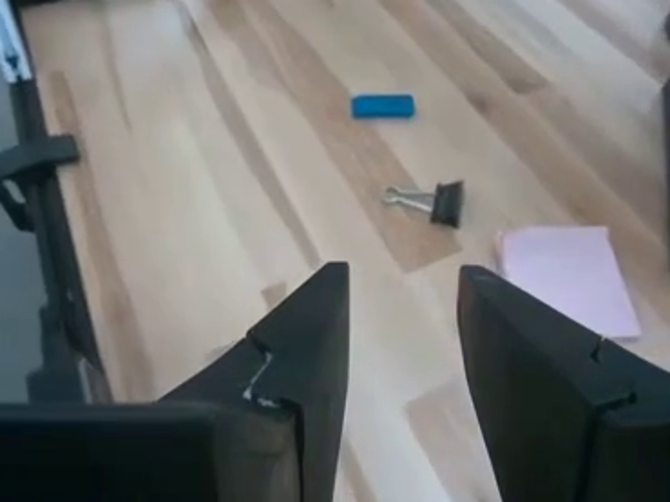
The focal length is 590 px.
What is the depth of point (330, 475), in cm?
8.2
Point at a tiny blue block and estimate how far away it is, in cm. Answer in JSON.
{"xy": [373, 107], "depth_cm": 47.3}
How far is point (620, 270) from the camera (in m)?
0.380
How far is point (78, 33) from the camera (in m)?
0.527
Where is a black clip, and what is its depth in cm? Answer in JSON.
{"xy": [24, 164], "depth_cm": 41.3}
